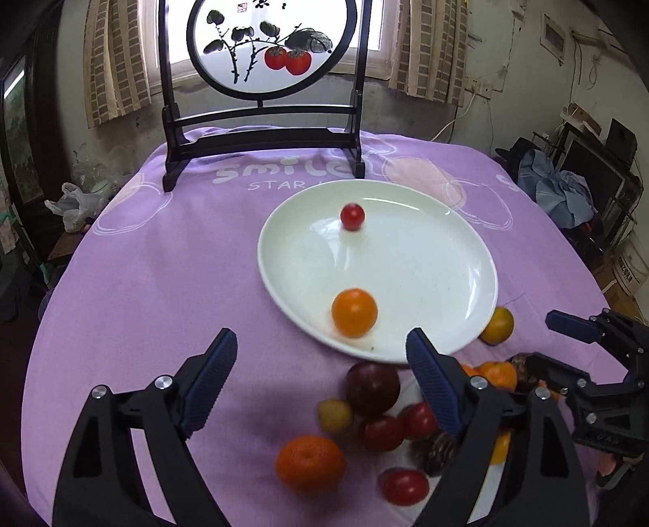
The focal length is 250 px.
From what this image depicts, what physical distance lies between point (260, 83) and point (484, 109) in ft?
3.871

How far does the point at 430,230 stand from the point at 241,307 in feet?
0.806

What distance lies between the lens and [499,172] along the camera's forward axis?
1.567ft

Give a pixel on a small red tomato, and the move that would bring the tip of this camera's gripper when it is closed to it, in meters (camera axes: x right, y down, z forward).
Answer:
[352,217], offset (0.036, -0.092, 0.152)

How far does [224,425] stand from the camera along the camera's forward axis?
149 millimetres

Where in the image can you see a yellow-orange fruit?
(497, 325)

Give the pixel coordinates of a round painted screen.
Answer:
[272,45]

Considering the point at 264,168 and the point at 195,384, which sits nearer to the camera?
the point at 195,384

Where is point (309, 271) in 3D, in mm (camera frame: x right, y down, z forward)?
(-11, 5, 249)

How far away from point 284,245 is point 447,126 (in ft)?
3.681

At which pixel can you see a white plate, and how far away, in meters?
[446,260], 0.269 meters

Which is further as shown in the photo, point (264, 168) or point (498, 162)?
point (498, 162)

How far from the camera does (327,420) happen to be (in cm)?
14.5

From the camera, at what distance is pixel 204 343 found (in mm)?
193

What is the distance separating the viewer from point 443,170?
0.434 m

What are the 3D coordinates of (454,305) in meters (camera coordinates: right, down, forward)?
(0.135, 0.039, 0.225)

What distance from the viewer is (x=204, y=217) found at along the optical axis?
11.74 inches

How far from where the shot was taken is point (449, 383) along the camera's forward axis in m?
0.071

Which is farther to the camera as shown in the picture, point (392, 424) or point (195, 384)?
point (392, 424)

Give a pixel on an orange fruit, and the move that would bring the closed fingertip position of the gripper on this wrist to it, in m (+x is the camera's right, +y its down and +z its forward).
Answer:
[354,312], offset (0.025, 0.000, 0.055)

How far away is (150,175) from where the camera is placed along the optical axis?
376mm

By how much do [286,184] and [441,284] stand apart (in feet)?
0.834
